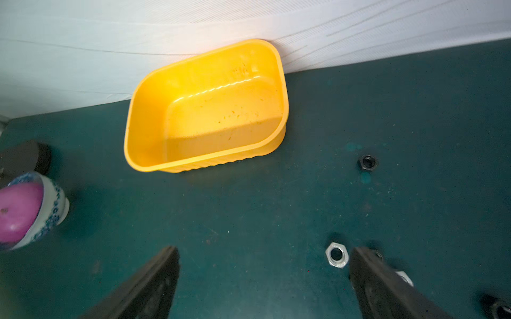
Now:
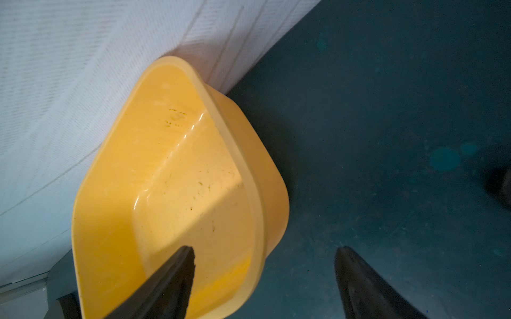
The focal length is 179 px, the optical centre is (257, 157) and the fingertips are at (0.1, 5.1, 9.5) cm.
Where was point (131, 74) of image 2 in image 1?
[243, 36]
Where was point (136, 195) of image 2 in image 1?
[179, 97]
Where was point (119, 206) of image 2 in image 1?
[165, 97]
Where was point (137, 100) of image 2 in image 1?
[236, 49]
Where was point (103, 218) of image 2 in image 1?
[156, 96]
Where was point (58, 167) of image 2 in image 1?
[156, 49]
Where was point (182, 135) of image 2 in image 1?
[235, 81]
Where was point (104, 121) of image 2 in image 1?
[206, 45]
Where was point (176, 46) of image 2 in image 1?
[270, 40]
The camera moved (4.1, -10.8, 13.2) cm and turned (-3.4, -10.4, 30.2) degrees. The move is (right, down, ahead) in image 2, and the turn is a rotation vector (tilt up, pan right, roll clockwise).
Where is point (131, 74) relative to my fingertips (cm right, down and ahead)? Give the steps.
In image 1: (243, 36)
Lens distortion: small, but non-square pixels can throw off triangulation
Depth: about 15.2 cm
Right of the camera: about -10.7 cm
Down from the camera: about -6.5 cm
Offset = (right, down, depth) - fingertips = (-10.7, -6.5, 15.2) - (0.1, 5.1, 9.5) = (-10.8, -11.6, 5.7) cm
Between the fingers? no
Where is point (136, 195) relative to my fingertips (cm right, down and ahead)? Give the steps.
In image 1: (179, 97)
Lens distortion: small, but non-square pixels can throw off triangulation
Depth: about 24.8 cm
Right of the camera: about -16.9 cm
Down from the camera: about 5.0 cm
Offset = (right, down, depth) - fingertips = (-16.9, 5.0, 24.8) - (0.1, 5.1, 9.5) = (-17.0, -0.1, 15.3) cm
Between the fingers? no
